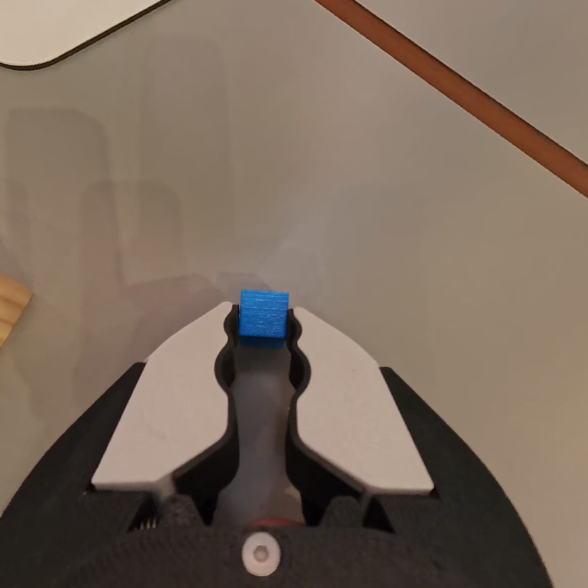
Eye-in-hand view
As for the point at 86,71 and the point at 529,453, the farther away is the point at 86,71.
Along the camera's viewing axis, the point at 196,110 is 193 millimetres out.
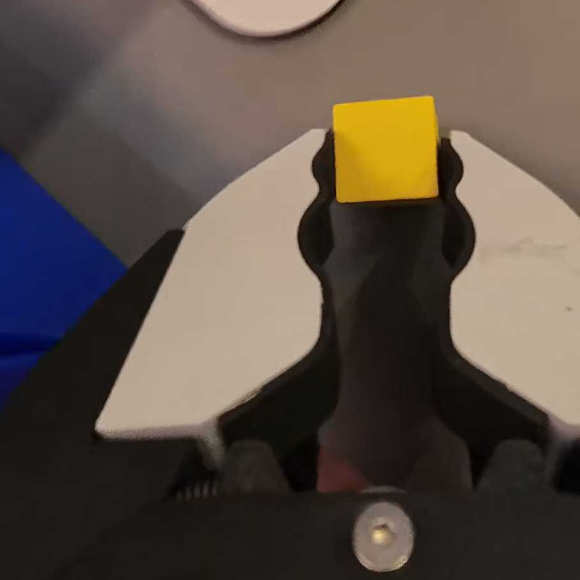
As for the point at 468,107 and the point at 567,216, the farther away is the point at 468,107.
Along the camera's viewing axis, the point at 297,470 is 165 millimetres out.
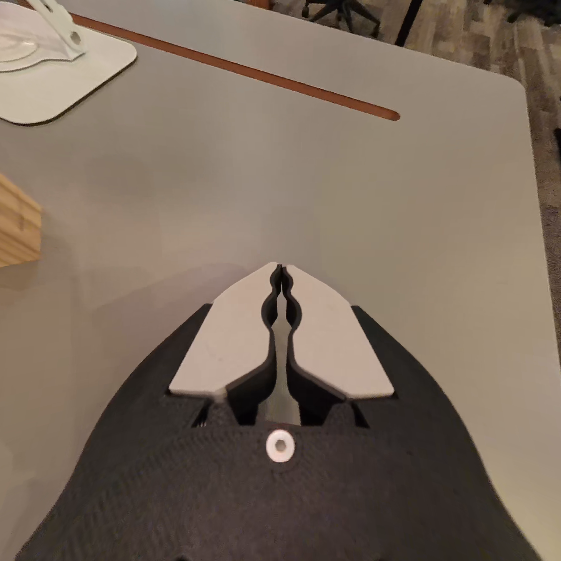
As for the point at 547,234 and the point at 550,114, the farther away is the point at 550,114.
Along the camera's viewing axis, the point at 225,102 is 264 millimetres out.
